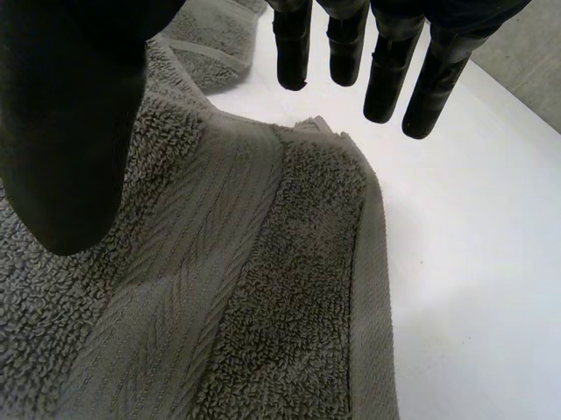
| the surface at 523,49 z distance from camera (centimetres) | 58.7 |
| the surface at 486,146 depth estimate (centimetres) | 45.2 |
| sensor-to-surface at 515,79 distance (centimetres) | 60.4 |
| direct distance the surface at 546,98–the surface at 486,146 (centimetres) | 23.5 |
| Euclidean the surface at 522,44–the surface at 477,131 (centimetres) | 25.6 |
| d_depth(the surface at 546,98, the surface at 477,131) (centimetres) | 10.0 |
